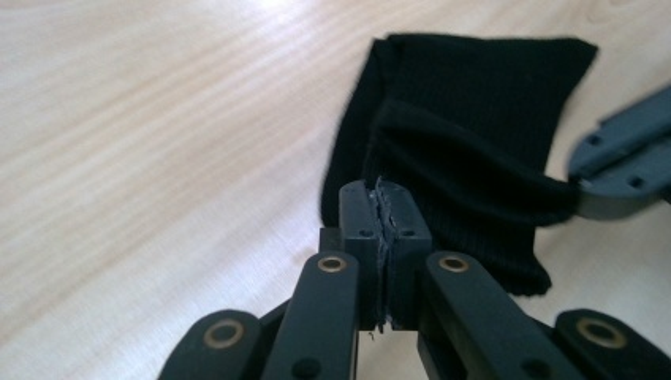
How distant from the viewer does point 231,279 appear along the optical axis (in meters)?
0.138

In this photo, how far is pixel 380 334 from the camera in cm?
12.8

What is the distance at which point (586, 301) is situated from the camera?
141 millimetres

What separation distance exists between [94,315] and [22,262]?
0.039 metres

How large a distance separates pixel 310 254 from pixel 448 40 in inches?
5.65

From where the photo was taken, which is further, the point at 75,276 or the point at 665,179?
the point at 75,276

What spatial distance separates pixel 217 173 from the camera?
15.8 cm

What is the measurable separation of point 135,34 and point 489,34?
20.8 cm

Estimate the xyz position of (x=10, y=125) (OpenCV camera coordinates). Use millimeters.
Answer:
(-156, -31, 163)

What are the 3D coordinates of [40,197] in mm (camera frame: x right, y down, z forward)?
(-129, 3, 149)

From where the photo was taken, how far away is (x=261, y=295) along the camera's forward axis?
13.6 centimetres

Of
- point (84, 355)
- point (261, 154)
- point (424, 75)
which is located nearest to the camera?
point (84, 355)

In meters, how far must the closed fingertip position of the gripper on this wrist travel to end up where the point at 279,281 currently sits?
0.050

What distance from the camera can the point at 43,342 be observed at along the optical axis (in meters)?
0.125

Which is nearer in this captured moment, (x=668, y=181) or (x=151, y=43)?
(x=668, y=181)

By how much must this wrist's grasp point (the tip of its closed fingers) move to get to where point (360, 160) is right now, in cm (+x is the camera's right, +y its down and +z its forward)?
(0.2, -2.1, 4.9)

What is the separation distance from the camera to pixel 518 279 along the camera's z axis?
0.419ft

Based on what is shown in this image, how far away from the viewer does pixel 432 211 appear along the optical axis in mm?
133

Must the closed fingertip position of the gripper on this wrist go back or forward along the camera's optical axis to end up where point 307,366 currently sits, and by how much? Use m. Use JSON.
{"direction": "back", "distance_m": 0.066}

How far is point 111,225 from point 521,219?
16.4 cm

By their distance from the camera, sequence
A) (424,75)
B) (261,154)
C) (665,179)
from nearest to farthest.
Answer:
(665,179) < (261,154) < (424,75)

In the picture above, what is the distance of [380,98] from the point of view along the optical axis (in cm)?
17.9

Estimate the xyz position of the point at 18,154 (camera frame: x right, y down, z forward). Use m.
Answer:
(-0.146, -0.017, 0.157)

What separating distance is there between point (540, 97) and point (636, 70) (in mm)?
71

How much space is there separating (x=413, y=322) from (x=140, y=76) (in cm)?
18.3

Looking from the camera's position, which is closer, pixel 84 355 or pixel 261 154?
pixel 84 355

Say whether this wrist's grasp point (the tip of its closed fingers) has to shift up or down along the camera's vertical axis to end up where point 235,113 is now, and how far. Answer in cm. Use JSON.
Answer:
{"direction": "up", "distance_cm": 4.6}
